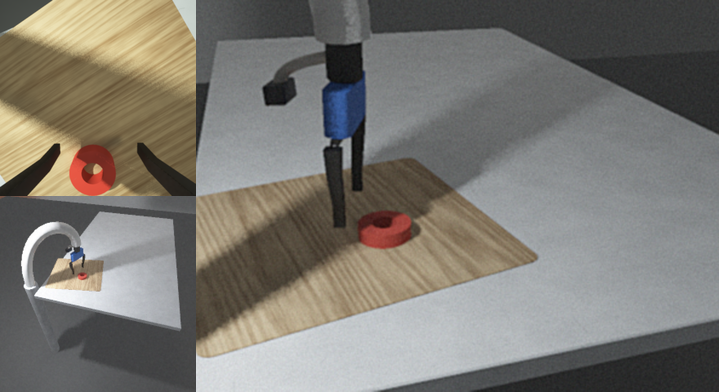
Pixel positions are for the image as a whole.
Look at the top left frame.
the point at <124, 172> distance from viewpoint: 175 millimeters.
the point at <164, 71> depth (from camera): 164 millimeters.
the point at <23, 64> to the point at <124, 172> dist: 232 millimeters.
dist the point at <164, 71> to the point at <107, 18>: 116 millimeters.
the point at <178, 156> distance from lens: 172 millimeters.
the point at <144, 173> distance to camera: 174 millimeters.
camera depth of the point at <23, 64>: 167 millimeters.
